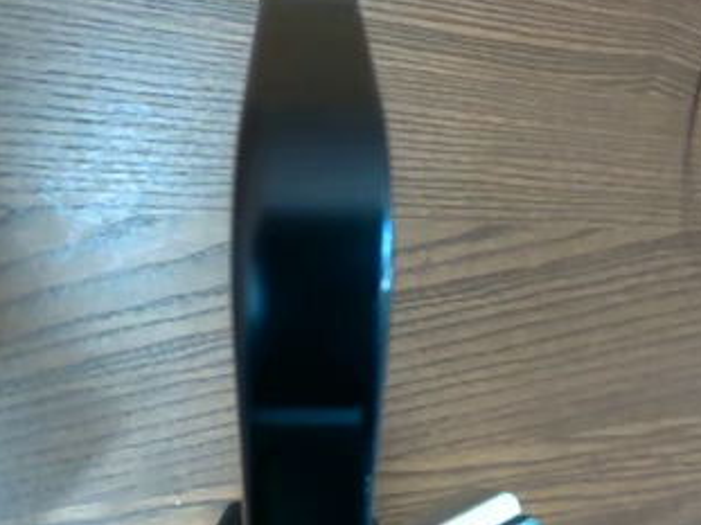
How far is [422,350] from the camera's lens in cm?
37.0

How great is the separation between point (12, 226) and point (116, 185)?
4.2 centimetres

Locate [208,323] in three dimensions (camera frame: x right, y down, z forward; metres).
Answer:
(-0.061, 0.026, 0.312)

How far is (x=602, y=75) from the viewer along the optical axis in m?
0.420

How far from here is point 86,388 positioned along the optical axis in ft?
0.943

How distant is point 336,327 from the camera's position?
5.3cm

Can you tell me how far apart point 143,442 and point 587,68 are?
306 millimetres

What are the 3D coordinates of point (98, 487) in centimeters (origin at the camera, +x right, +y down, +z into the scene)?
(-10.3, 9.2, 29.2)

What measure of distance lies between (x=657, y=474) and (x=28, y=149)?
41.1 cm

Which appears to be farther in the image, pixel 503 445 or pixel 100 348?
pixel 503 445

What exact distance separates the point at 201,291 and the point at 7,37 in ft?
0.401

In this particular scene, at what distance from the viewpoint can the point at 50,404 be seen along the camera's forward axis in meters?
0.281

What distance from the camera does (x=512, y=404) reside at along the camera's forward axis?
0.402 m

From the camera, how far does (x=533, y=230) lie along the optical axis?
0.401 meters

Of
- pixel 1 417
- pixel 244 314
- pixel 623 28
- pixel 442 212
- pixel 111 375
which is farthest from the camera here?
pixel 623 28

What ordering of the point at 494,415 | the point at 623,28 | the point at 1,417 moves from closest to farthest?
1. the point at 1,417
2. the point at 494,415
3. the point at 623,28

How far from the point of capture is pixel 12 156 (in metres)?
0.269

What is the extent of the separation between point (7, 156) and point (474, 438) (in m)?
0.264

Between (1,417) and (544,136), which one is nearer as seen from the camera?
(1,417)

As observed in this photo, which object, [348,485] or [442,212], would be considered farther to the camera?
[442,212]

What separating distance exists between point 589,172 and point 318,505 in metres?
0.392

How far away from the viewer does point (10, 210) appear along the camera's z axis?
27.0cm

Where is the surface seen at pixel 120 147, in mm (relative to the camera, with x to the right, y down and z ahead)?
(-92, -46, 289)
